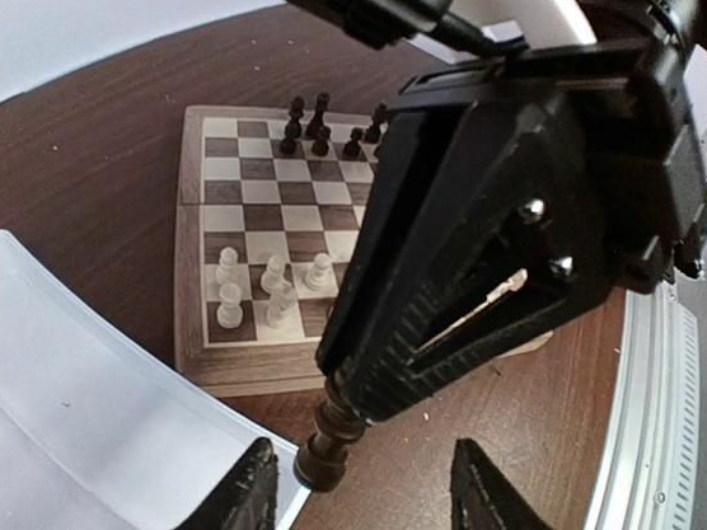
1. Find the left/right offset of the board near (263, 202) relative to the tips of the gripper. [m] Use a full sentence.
The lateral shift required before the jaws line up with the board is 0.081 m left.
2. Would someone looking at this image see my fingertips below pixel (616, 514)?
No.
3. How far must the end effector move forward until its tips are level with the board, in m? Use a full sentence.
The forward distance from the fingertips along the tool axis to the board is 0.252 m.
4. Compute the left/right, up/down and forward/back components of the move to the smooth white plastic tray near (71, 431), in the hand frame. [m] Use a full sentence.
The TCP reaches the smooth white plastic tray after a tool-frame translation of 0.176 m left, 0.102 m down and 0.068 m forward.
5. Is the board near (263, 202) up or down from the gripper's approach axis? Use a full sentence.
For pointing at the board near (263, 202), the required vertical shift in the gripper's own frame is down.
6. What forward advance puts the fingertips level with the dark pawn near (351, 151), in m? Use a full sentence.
The approach depth from the fingertips to the dark pawn near (351, 151) is about 0.340 m.
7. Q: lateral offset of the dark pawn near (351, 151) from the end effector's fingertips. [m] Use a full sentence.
Laterally, the dark pawn near (351, 151) lies away from the gripper tips by 0.014 m left.
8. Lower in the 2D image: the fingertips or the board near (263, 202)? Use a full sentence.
The fingertips are lower in the 2D image.
